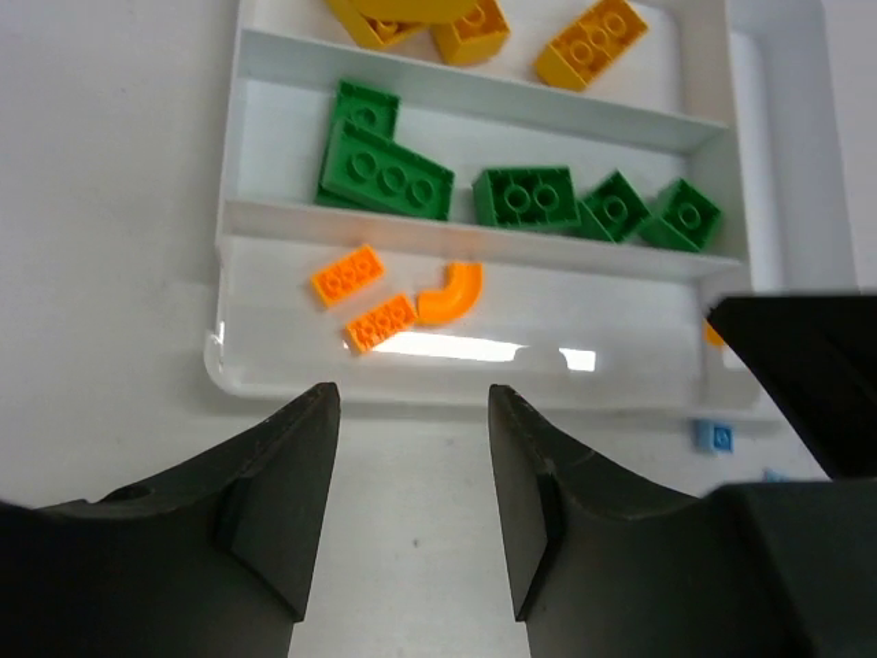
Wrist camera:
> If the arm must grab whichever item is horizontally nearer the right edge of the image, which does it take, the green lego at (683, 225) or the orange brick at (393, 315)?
The green lego.
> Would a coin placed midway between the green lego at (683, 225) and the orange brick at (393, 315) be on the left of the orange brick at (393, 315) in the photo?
No.
